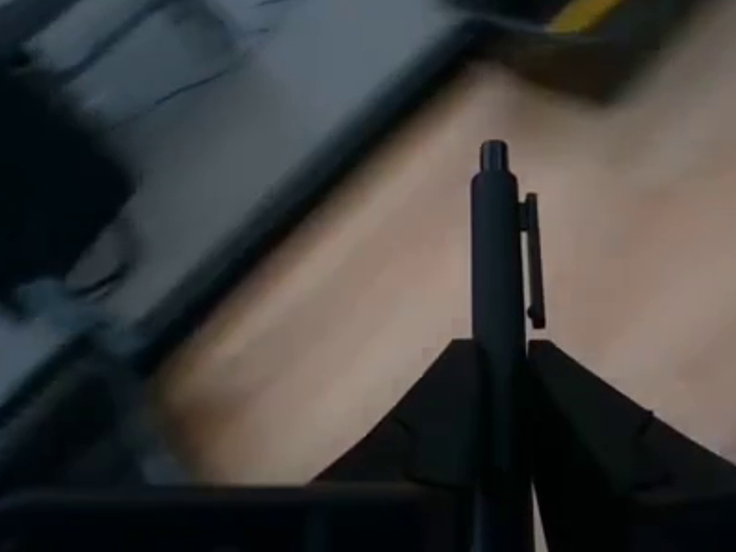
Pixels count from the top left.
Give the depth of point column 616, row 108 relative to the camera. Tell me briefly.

28.4 cm, roughly.

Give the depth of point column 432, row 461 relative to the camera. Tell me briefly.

6.4 cm, roughly.

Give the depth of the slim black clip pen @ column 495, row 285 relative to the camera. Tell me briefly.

10.1 cm, roughly.

